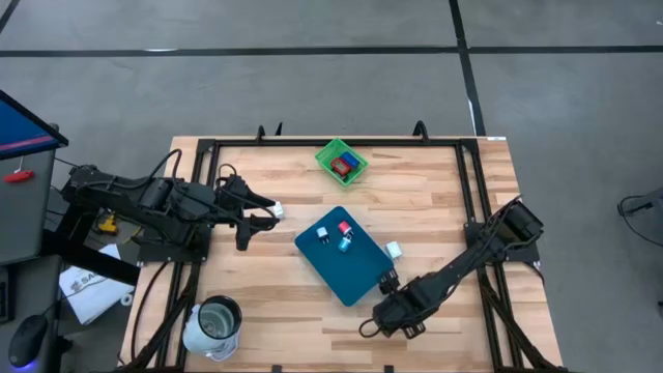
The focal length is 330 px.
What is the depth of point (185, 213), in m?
0.601
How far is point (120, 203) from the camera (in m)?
0.804
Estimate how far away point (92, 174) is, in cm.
67.9
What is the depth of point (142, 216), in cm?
83.9
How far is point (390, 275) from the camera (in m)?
0.879
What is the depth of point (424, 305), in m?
0.693
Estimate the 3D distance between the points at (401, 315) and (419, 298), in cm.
6.3
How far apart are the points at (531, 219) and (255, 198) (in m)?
0.577
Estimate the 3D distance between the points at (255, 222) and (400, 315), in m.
0.377
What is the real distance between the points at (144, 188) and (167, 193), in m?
0.044
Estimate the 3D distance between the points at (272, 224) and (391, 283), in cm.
36.6
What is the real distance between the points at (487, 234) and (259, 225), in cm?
46.3
